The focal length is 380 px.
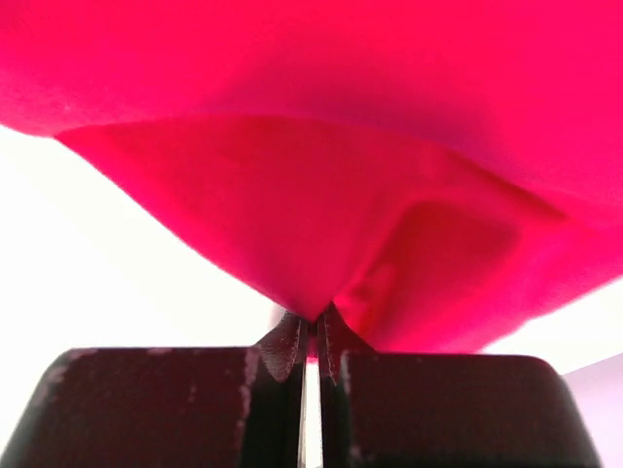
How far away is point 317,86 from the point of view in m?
0.096

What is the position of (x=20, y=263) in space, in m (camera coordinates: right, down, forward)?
(-0.106, 0.010, 0.135)

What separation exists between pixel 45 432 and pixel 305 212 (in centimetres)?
9.2

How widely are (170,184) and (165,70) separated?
0.094ft

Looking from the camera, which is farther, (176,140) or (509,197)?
(509,197)

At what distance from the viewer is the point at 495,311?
0.136 m

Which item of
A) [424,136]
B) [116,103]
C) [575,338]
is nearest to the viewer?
[116,103]

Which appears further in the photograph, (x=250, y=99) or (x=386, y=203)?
(x=386, y=203)

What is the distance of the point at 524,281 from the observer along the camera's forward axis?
0.133m

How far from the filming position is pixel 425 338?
13.8 centimetres

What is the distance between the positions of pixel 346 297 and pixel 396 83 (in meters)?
0.072

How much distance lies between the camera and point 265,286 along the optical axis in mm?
122

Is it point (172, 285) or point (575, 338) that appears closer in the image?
point (172, 285)

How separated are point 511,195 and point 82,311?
0.576 ft

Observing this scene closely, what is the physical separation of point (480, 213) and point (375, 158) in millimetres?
42

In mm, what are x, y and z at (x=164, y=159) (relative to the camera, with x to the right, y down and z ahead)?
(-39, -20, 98)

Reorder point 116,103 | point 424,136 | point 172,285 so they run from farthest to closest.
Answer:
point 172,285
point 424,136
point 116,103

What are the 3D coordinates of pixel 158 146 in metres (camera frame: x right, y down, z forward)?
(-0.040, -0.023, 0.097)

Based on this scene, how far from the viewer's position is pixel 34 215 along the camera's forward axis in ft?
0.394

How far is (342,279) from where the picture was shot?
0.129 metres

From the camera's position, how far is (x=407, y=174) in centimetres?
11.8

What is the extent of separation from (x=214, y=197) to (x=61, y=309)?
4.11 inches

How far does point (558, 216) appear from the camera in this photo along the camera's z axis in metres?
0.126
